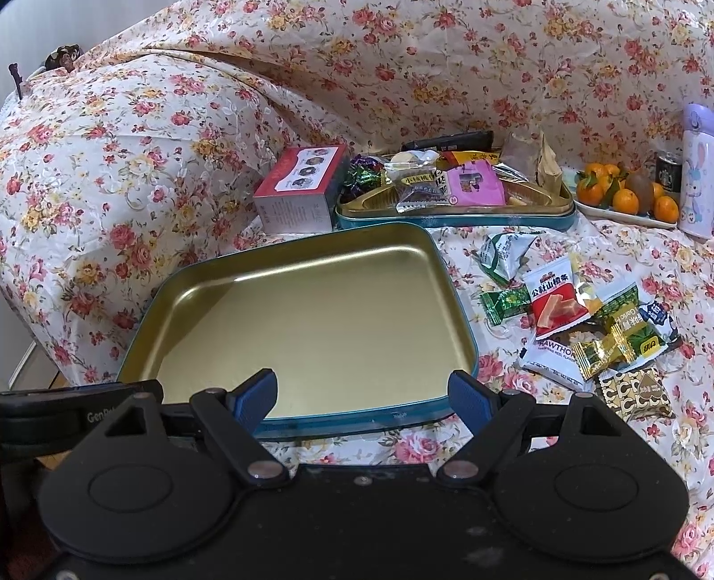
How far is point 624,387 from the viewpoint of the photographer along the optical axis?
183mm

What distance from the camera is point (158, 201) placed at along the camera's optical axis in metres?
0.299

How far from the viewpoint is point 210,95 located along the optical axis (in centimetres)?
36.4

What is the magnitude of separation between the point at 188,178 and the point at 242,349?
21.0cm

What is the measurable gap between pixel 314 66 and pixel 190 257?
319 mm

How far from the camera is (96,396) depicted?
0.114 m

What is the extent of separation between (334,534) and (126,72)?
1.872ft

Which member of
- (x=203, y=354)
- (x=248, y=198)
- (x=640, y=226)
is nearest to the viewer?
(x=203, y=354)

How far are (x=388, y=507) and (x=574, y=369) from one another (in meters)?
0.226

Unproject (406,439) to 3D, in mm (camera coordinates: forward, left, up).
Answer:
(213, -28, -101)

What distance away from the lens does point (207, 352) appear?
0.299 m

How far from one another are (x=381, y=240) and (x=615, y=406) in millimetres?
279

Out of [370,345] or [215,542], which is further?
[370,345]

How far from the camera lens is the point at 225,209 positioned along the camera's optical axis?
1.338ft

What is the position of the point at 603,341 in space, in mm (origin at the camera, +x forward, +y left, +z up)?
(202, -179, -36)

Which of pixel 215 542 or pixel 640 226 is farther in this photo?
pixel 640 226

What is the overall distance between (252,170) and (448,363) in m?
0.363

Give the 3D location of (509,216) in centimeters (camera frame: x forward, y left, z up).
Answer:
(34.6, -16.4, 8.8)

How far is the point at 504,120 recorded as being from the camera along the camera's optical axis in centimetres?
42.9

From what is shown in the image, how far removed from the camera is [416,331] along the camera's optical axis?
0.281 metres

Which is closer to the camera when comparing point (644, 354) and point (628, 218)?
point (644, 354)

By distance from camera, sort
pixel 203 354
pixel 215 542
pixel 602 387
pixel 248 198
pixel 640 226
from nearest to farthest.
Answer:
pixel 215 542 → pixel 602 387 → pixel 203 354 → pixel 640 226 → pixel 248 198

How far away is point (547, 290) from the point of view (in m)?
0.255
